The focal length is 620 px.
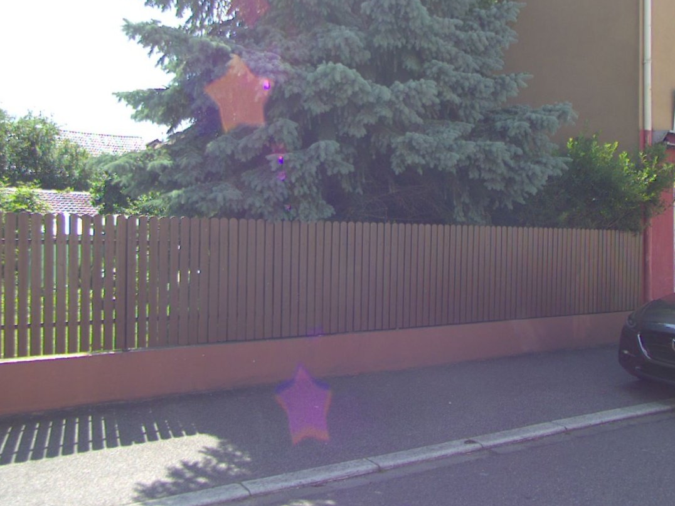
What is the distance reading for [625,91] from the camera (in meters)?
10.3

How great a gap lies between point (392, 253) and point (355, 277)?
56 cm

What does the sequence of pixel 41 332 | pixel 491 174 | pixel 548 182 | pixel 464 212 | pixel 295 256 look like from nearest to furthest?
pixel 41 332, pixel 295 256, pixel 491 174, pixel 464 212, pixel 548 182

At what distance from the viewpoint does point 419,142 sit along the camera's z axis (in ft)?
20.2

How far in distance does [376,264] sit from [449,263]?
1.13m

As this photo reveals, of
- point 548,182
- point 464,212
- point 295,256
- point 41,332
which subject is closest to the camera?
point 41,332

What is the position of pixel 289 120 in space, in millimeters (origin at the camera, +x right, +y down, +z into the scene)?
(-467, -1234, 5946)

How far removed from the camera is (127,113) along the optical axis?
8497 millimetres

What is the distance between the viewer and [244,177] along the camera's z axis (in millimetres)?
6345

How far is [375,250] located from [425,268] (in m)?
0.77

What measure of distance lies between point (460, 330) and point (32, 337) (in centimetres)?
506

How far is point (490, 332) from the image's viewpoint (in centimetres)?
832

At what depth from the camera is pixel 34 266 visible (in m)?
5.12

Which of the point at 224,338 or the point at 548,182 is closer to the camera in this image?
the point at 224,338

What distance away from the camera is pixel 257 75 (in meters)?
5.36

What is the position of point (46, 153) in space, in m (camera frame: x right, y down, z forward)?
(-14.61, -4.80, 30.00)

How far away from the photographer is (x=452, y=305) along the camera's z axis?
7959 millimetres

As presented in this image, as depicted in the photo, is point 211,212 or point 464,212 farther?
point 464,212

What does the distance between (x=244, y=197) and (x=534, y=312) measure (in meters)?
4.68

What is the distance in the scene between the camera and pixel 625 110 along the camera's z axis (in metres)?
10.3

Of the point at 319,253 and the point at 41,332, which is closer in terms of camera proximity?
the point at 41,332

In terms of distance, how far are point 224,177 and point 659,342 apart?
15.1ft

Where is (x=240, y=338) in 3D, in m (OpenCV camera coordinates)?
(-1.00, 0.84, 6.30)
